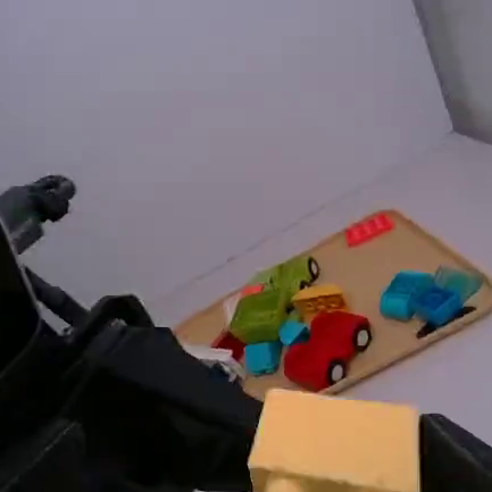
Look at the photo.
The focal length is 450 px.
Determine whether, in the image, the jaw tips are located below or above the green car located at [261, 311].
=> Below.
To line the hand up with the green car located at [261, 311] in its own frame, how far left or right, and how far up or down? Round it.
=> 1 in right; 8 in down.
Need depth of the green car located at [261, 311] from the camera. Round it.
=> 21 in.
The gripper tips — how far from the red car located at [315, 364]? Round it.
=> 14 in.
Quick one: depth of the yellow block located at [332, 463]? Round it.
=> 3 in.
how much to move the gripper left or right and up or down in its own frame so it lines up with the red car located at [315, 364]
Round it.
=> 3 in right; 8 in down.
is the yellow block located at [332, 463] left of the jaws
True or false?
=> False.
